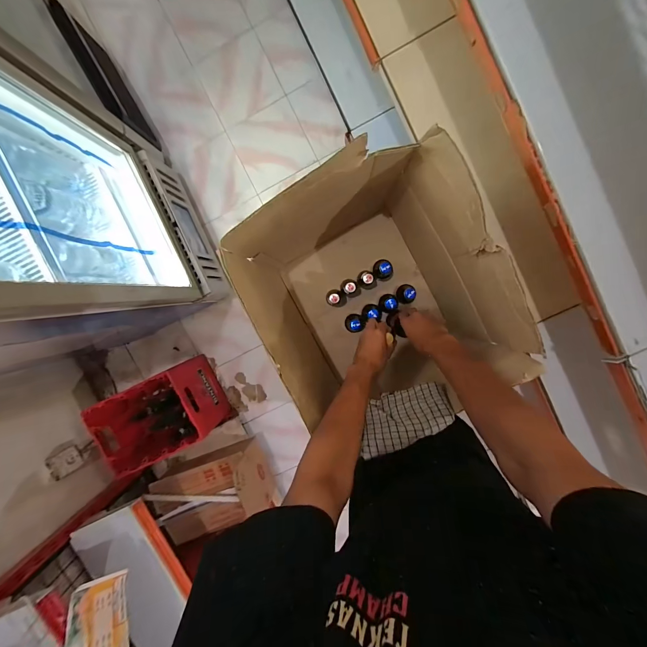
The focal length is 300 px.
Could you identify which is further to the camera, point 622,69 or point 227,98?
point 227,98

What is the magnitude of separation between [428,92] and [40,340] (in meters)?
1.562

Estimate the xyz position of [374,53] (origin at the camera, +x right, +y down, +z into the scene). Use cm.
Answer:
(14.2, -75.5, 84.8)

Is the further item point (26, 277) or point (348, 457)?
point (26, 277)

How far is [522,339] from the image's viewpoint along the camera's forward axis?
50.7 centimetres

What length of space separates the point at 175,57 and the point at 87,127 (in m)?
0.674

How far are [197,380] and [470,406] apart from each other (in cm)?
111.7

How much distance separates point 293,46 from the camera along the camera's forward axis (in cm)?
116.4

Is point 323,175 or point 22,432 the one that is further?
point 22,432

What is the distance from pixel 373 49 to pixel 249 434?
147.2cm

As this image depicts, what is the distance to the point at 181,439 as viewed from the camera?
1191mm

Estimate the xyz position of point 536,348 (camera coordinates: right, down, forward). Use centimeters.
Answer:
(33.5, 3.9, 47.6)

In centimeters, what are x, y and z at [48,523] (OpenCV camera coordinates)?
(-97.0, 70.4, 106.8)

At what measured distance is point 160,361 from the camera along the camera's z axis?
1398mm

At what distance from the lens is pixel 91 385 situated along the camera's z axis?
1450 millimetres

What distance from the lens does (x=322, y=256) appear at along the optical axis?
858mm

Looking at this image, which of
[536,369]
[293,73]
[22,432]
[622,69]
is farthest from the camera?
[293,73]

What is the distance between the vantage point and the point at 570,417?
909 millimetres

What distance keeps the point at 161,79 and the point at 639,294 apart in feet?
5.629

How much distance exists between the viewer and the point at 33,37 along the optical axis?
0.889 metres

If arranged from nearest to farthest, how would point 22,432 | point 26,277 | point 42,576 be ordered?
point 26,277, point 42,576, point 22,432

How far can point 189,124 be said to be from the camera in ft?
4.237

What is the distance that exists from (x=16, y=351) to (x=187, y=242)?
2.294 ft
